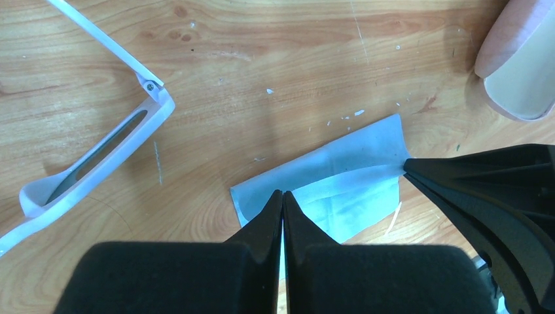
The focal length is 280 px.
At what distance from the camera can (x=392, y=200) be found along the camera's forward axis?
0.236 meters

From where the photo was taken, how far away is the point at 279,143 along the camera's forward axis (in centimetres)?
17.2

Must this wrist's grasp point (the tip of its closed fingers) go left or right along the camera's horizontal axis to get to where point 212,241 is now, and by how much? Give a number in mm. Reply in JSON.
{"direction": "left", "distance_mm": 41}

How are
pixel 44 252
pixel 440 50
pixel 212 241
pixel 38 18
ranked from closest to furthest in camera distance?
pixel 38 18
pixel 44 252
pixel 212 241
pixel 440 50

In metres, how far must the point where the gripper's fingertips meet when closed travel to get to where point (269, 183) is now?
0.026

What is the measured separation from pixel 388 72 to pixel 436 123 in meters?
0.076

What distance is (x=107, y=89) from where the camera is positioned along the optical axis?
0.406 ft

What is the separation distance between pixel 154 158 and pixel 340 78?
0.120m

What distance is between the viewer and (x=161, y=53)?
13.0 cm

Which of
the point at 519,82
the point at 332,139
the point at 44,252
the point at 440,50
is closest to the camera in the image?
the point at 44,252

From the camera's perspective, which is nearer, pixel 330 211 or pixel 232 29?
pixel 232 29

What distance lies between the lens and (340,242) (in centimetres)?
21.8

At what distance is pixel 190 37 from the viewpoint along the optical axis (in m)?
0.134

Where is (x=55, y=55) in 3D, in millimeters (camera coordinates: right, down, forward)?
(-92, -42, 113)

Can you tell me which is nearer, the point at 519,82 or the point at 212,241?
the point at 212,241

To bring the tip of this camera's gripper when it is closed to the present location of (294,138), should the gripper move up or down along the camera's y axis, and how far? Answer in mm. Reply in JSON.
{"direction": "up", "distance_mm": 32}

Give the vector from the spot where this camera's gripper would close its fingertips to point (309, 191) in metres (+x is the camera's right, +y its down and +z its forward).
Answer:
(0.019, 0.003, 0.040)

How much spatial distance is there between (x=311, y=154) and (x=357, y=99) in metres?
0.050

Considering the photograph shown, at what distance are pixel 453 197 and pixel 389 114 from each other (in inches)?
2.98

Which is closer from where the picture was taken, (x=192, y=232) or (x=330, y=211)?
(x=192, y=232)

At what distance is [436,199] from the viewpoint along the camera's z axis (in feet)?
0.585

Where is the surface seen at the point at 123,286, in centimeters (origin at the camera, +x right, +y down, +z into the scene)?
(-1.8, 1.4, 3.1)

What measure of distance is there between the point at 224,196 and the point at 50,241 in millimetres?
83

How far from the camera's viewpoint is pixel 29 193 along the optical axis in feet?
0.332

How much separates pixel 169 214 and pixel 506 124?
1.110 ft

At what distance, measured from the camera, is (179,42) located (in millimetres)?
132

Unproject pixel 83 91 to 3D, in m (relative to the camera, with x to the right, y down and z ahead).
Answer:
(-0.085, -0.029, 0.120)
